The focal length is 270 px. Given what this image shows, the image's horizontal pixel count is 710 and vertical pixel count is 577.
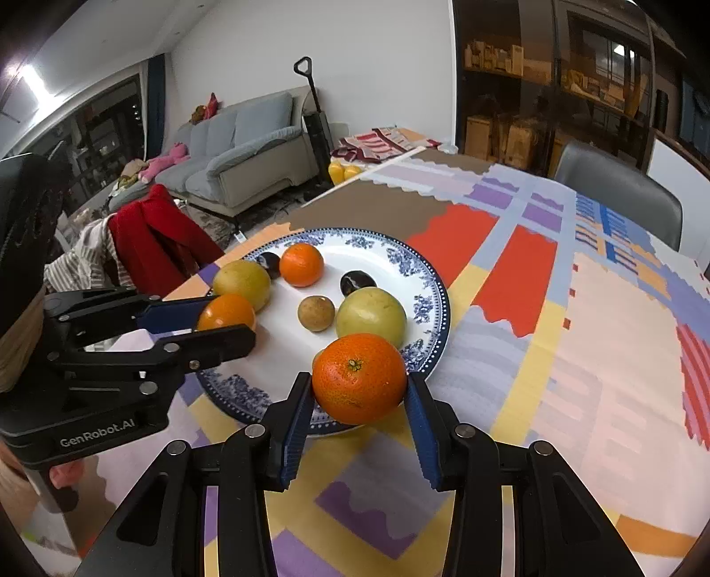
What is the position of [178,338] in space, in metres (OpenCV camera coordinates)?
(-0.081, 0.015, 0.103)

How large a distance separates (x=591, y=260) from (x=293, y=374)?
36.0 cm

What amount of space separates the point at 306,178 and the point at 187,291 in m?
1.992

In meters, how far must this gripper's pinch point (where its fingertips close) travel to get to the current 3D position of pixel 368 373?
0.029

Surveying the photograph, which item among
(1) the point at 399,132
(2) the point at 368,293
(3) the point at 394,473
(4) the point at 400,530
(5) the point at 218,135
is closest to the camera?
(4) the point at 400,530

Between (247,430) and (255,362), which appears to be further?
(255,362)

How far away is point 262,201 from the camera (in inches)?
80.08

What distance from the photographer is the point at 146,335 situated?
8.69 inches

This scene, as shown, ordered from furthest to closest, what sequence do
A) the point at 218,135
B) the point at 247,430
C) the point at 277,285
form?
the point at 218,135 > the point at 277,285 > the point at 247,430

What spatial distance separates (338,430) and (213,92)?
11.988 ft

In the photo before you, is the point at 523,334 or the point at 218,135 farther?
the point at 218,135

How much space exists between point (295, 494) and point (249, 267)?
17.1cm

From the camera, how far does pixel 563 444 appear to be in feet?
0.421

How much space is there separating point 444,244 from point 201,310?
0.240m

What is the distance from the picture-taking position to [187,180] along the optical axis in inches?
72.00

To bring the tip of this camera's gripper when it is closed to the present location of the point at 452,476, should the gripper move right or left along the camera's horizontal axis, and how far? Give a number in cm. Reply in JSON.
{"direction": "right", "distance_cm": 2.5}

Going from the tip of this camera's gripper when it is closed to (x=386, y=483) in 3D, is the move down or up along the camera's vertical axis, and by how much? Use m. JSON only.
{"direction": "down", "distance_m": 0.066}

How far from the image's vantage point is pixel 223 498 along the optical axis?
4.8 centimetres

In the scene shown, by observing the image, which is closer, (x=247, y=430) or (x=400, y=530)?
(x=247, y=430)

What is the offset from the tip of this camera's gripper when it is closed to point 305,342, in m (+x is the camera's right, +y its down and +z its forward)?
(-0.042, -0.009, 0.075)

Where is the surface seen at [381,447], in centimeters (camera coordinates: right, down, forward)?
(1.3, 8.6, 15.0)

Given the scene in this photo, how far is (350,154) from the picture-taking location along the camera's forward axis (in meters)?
1.172

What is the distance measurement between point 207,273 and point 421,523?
1.009 ft

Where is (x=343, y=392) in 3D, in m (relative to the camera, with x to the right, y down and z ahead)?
(-0.006, 0.033, 0.101)

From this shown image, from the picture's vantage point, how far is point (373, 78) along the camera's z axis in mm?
1244

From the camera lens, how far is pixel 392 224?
314mm

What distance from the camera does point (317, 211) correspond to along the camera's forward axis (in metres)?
0.349
